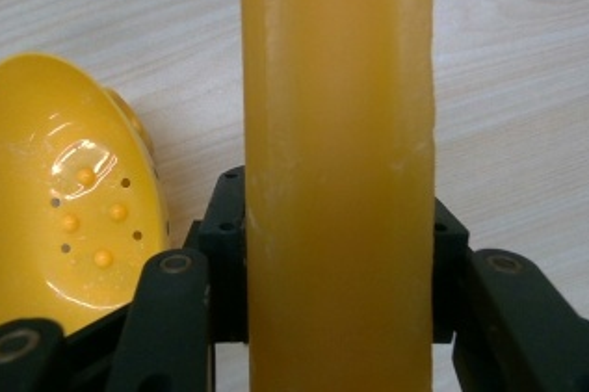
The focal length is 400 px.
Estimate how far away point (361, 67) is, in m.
0.061
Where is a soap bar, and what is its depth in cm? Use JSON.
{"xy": [335, 0], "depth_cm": 6.0}
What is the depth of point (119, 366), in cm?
5.1
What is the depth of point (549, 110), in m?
0.212
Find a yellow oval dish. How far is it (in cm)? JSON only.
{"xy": [56, 210], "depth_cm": 17.9}
